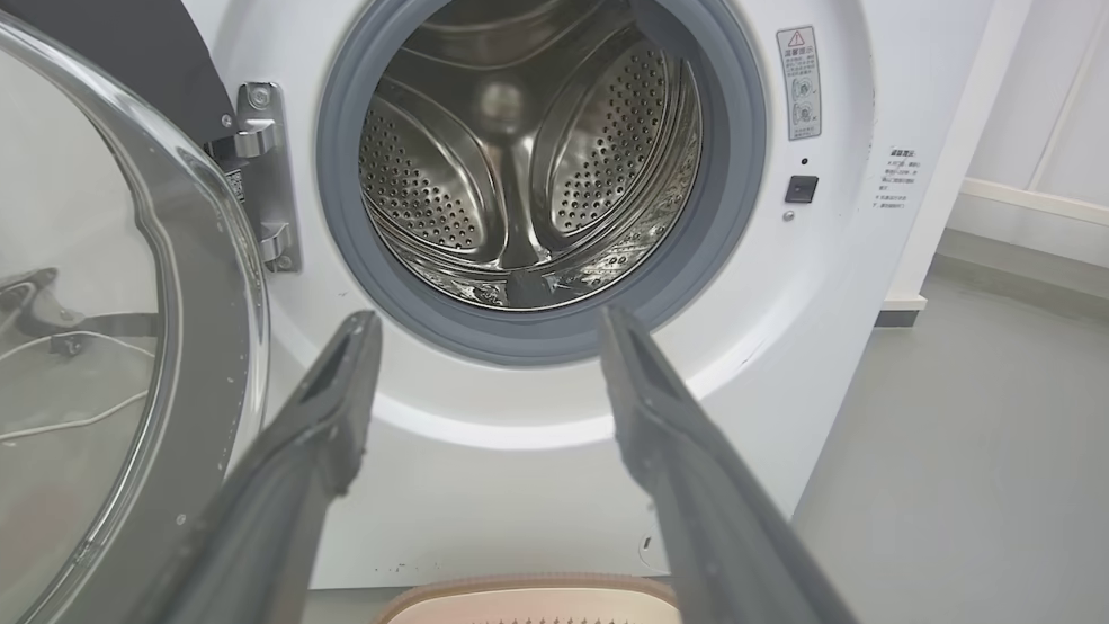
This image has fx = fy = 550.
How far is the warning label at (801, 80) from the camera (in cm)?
40.0
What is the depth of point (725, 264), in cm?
47.1
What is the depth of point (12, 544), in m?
0.241
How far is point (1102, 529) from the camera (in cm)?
73.2
